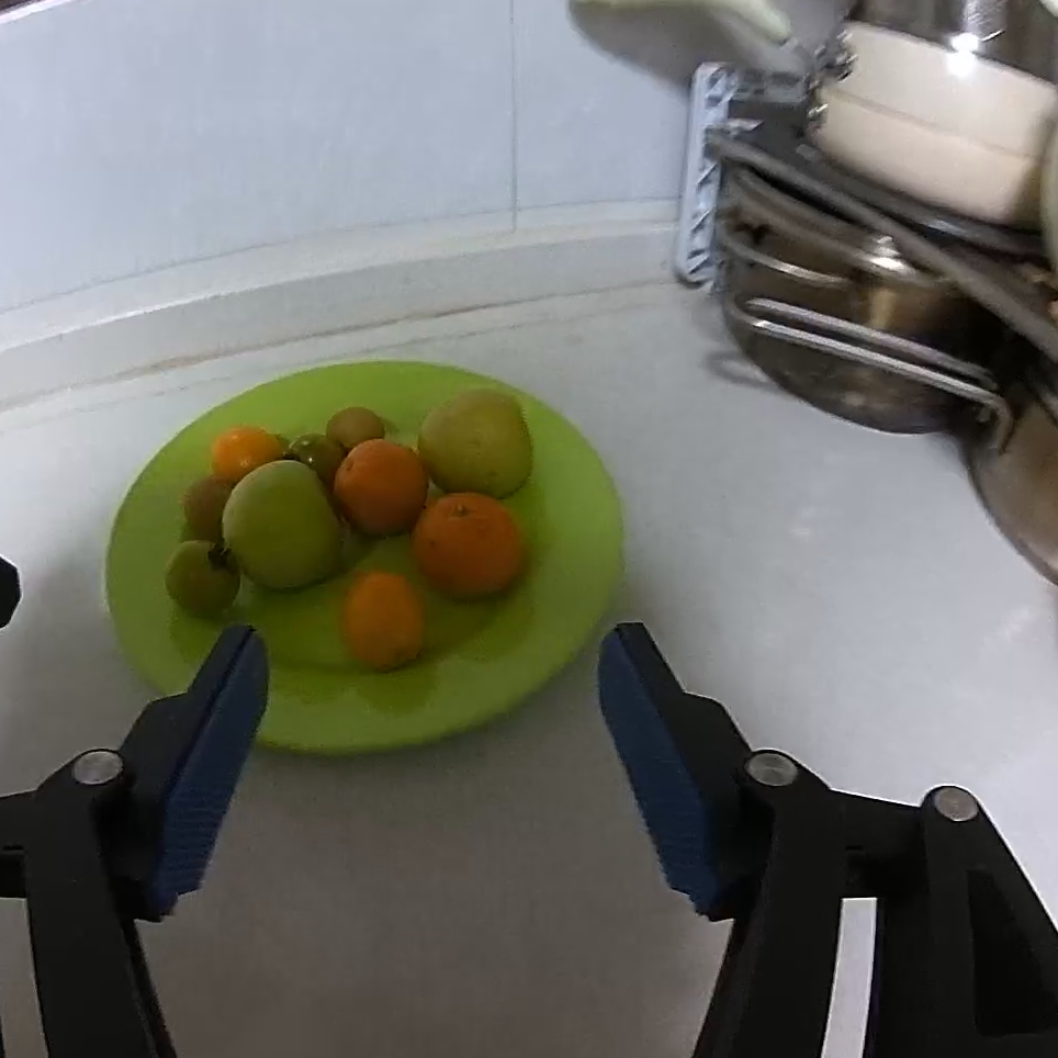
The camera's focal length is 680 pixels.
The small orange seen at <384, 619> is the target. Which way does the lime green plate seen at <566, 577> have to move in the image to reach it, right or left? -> left
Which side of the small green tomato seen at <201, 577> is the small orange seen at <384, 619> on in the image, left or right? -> right
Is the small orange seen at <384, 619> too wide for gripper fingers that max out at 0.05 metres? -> no
